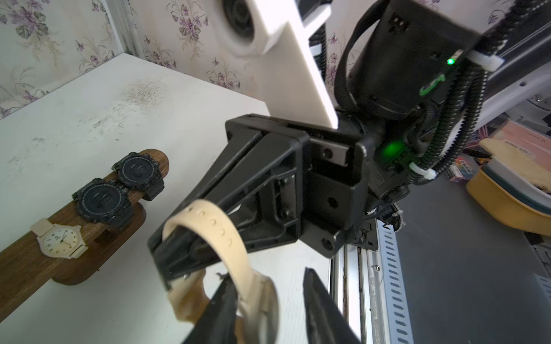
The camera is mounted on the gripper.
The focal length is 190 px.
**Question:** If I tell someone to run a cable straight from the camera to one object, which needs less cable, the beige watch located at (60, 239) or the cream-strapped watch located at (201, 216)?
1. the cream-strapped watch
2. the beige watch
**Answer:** 1. the cream-strapped watch

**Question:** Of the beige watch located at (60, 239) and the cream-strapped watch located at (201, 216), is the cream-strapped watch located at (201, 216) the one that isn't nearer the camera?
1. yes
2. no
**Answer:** 2. no

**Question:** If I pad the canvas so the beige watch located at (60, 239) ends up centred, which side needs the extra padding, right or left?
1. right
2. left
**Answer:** 2. left

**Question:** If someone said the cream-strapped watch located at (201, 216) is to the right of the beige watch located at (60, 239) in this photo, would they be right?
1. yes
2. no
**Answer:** 1. yes

